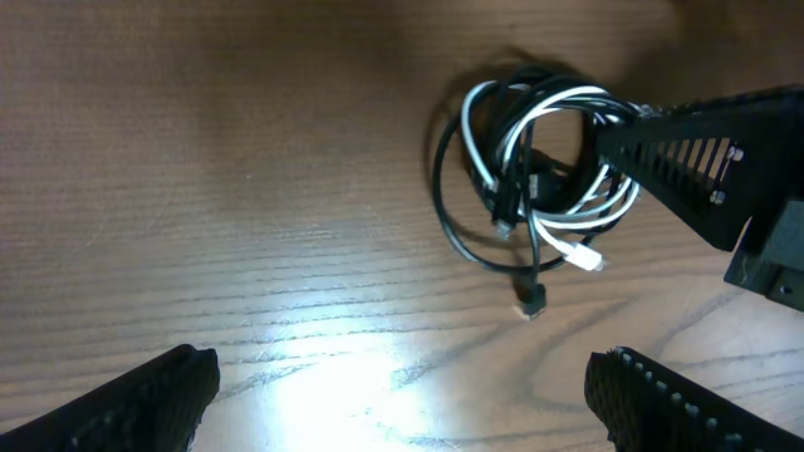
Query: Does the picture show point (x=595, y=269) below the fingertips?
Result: Nope.
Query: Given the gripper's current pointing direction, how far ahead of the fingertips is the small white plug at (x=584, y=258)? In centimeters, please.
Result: 13.3
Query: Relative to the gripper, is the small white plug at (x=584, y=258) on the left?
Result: Nope.
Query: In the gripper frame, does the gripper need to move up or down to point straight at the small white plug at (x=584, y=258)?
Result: down
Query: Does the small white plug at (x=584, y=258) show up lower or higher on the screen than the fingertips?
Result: Higher.
